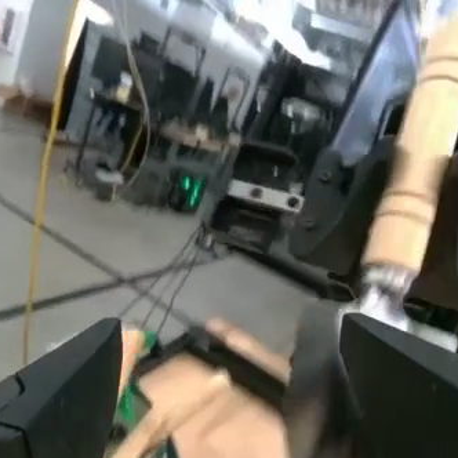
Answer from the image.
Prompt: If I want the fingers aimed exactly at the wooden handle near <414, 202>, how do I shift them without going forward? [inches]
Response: 2.8 right, 0.7 up

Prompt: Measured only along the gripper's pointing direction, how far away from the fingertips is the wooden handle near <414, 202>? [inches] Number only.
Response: 2.4

